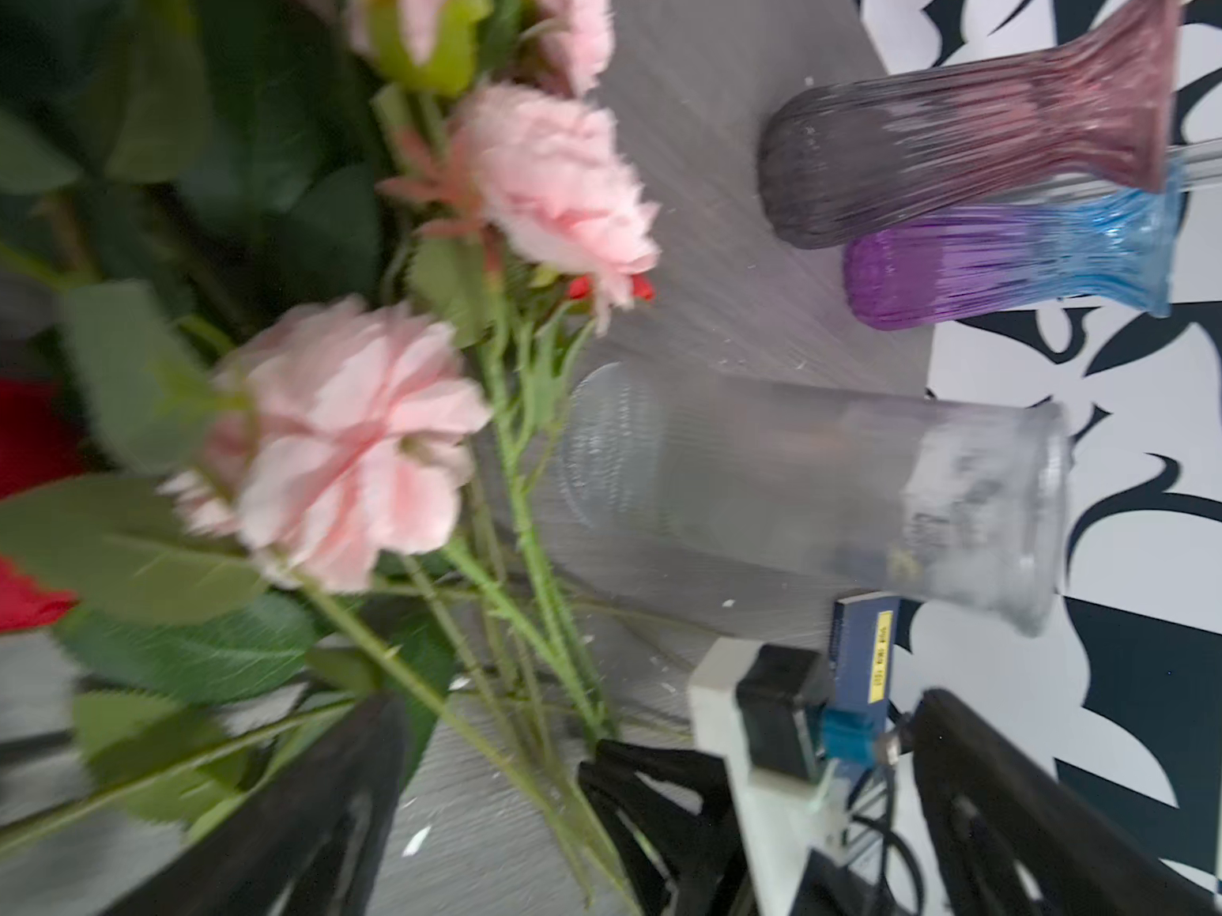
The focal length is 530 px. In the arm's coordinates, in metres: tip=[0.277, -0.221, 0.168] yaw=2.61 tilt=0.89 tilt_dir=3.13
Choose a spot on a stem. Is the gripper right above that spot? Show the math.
Stem: pixel (50, 825)
Going straight down, the gripper lands at: (340, 546)
Offset right in the picture ≈ -0.075 m
Offset up in the picture ≈ -0.054 m
Picture right, in the arm's axes = (cos(yaw), sin(yaw)) = (cos(2.61), sin(2.61)) = (-0.862, 0.507)
Picture up, in the arm's axes = (-sin(yaw), cos(yaw)) = (-0.507, -0.862)
Move = offset right × picture right + offset up × picture up = -0.075 × (-0.862, 0.507) + (-0.054) × (-0.507, -0.862) = (0.092, 0.009) m
New position = tip + move = (0.277, -0.221) + (0.092, 0.009) = (0.369, -0.212) m
Distance to move = √(0.092² + 0.009²) = 0.092 m
Lined up (within 0.02 m)? 0.092 ≥ 0.02, so no
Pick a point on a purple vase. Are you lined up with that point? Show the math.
Purple vase: pixel (883, 150)
Going straight down, the gripper lands at: (340, 546)
Offset right in the picture ≈ 0.281 m
Offset up in the picture ≈ 0.193 m
Picture right, in the arm's axes = (cos(yaw), sin(yaw)) = (cos(2.61), sin(2.61)) = (-0.862, 0.507)
Picture up, in the arm's axes = (-sin(yaw), cos(yaw)) = (-0.507, -0.862)
Move = offset right × picture right + offset up × picture up = 0.281 × (-0.862, 0.507) + 0.193 × (-0.507, -0.862) = (-0.340, -0.024) m
New position = tip + move = (0.277, -0.221) + (-0.340, -0.024) = (-0.063, -0.245) m
Distance to move = √((-0.340)² + (-0.024)²) = 0.341 m
Lined up (within 0.02 m)? 0.341 ≥ 0.02, so no
